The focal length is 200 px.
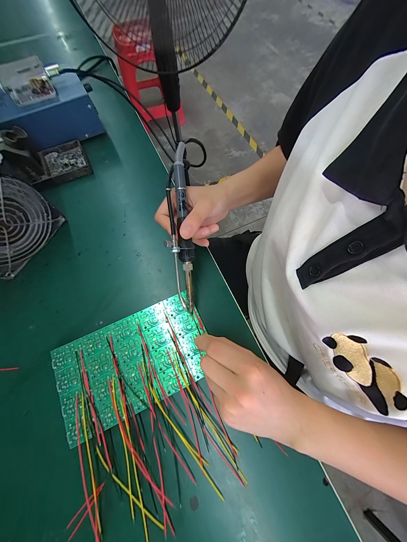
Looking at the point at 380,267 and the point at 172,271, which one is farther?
the point at 172,271

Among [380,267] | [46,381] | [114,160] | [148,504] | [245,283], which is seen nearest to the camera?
[380,267]

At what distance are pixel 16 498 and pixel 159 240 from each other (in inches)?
12.63

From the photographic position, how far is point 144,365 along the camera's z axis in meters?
0.234

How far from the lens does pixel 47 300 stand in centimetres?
27.8

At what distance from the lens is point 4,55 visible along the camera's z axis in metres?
0.558

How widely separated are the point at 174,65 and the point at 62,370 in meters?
0.811

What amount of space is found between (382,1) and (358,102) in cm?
6.6

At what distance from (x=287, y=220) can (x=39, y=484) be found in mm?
381

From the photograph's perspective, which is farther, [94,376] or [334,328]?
[94,376]

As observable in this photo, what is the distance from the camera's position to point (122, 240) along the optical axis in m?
0.312

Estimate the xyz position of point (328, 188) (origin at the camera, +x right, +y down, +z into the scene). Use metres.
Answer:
(0.111, -0.073, 0.181)

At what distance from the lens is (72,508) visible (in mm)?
200

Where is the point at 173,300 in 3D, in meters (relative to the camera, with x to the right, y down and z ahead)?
(-0.039, 0.038, 0.263)

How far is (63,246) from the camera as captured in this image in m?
0.308

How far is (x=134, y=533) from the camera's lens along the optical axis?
0.622ft

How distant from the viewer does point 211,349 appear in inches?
7.89

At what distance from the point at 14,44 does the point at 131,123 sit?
49.2 centimetres

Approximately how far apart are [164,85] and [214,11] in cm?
20.5

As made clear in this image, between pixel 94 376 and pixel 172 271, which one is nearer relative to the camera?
pixel 94 376

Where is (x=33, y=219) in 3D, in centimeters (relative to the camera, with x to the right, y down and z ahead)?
(-23.3, -7.1, 27.9)

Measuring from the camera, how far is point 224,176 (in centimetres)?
139.0

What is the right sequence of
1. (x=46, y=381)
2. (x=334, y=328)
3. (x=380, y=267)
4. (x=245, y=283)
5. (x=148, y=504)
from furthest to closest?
(x=245, y=283)
(x=46, y=381)
(x=148, y=504)
(x=334, y=328)
(x=380, y=267)
